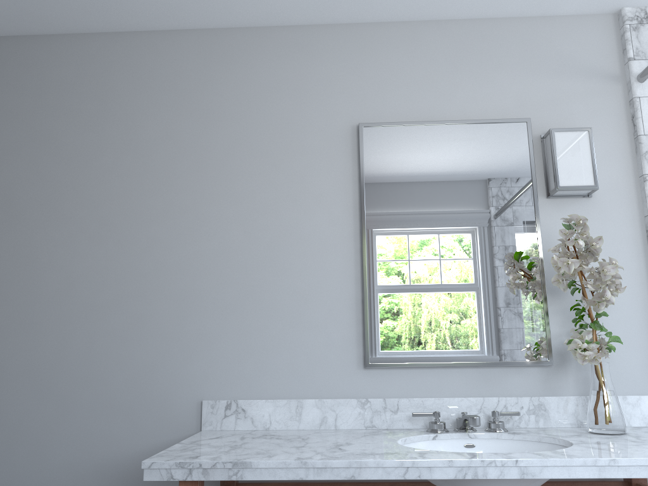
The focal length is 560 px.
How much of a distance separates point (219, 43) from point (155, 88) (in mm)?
333

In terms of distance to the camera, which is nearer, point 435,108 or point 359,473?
point 359,473

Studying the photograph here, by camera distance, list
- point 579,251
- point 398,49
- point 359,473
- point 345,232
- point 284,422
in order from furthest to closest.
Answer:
1. point 398,49
2. point 345,232
3. point 284,422
4. point 579,251
5. point 359,473

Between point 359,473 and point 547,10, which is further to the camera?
point 547,10

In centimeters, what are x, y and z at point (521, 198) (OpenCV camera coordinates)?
(77, -18, 221)

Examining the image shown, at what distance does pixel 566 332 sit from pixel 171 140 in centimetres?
175

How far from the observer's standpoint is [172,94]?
2386 mm

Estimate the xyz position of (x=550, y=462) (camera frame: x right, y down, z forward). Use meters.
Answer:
(0.58, 0.56, 1.44)

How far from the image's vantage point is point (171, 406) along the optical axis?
2.13 m

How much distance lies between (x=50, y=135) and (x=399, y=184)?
1479mm

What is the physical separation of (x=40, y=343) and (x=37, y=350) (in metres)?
0.03

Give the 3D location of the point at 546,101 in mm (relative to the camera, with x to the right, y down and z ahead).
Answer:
(915, -582, 2309)

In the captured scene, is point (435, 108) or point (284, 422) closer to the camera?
point (284, 422)

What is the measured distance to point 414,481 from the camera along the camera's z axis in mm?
1984

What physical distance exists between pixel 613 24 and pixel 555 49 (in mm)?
273

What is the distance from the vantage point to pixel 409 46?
2385 millimetres

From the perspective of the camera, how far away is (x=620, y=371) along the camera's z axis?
2.09m

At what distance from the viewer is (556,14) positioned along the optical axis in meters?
2.38

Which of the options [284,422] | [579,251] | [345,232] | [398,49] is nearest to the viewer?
[579,251]

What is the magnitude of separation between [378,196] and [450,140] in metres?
0.37

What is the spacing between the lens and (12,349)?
2.20 m

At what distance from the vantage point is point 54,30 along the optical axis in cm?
244

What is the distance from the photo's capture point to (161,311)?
2.20 m
